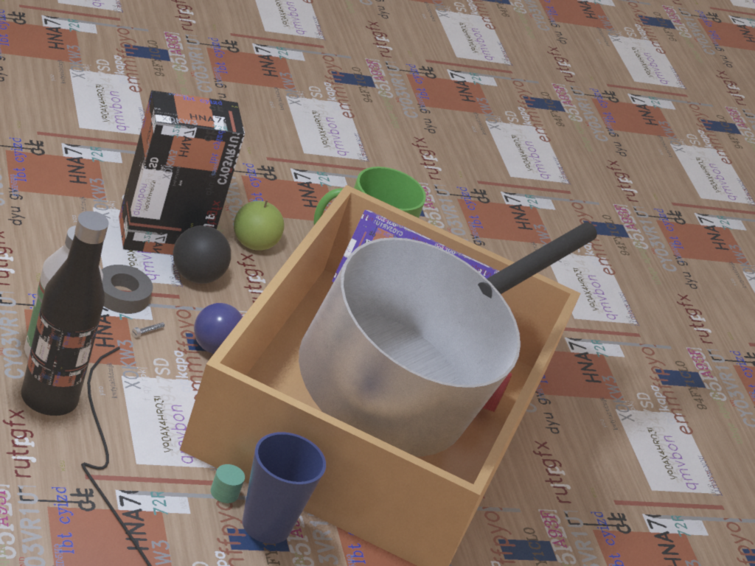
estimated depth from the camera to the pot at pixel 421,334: 6.6 feet
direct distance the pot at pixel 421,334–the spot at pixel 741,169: 2.9 feet
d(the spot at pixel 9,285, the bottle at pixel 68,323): 0.8 feet
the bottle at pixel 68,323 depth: 6.0 feet
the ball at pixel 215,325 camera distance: 6.6 feet
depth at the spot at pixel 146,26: 8.4 feet
